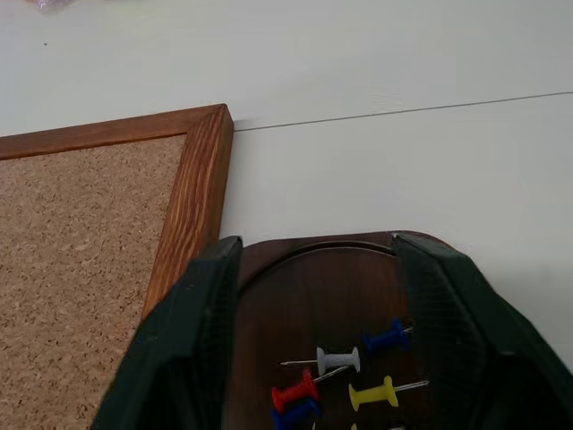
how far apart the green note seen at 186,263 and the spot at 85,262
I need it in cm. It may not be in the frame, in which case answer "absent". absent
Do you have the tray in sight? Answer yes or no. Yes.
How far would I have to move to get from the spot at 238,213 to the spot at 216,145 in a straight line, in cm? 4
